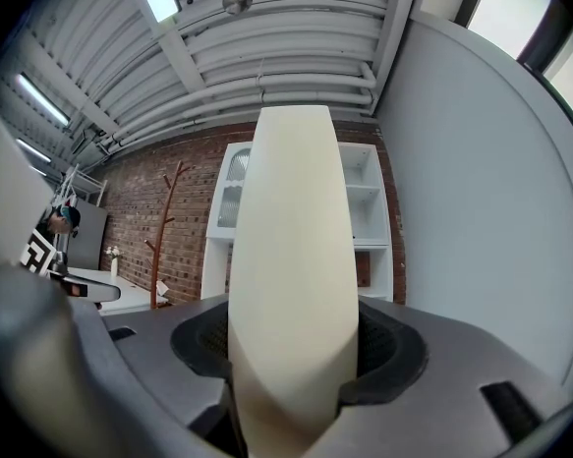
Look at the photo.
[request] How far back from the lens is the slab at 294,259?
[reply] 0.067 m
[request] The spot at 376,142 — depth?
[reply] 1.151 m
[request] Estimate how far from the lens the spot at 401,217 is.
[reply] 0.986 m
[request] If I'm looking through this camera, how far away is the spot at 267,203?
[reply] 0.078 m
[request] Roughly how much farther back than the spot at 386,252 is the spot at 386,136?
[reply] 0.425 m
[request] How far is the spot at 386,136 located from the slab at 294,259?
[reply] 1.650 m
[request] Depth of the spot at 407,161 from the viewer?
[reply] 0.856 m
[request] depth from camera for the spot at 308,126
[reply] 0.096 m
